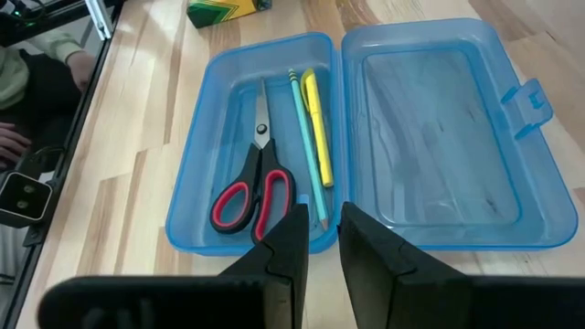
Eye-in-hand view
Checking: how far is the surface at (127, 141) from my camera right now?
35.6 cm
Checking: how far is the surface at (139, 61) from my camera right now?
43.7 cm
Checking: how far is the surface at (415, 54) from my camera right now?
29.6 cm
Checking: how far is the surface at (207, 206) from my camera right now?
27.5 cm
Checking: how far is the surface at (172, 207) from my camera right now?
24.0 cm
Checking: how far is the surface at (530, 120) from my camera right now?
22.1 cm
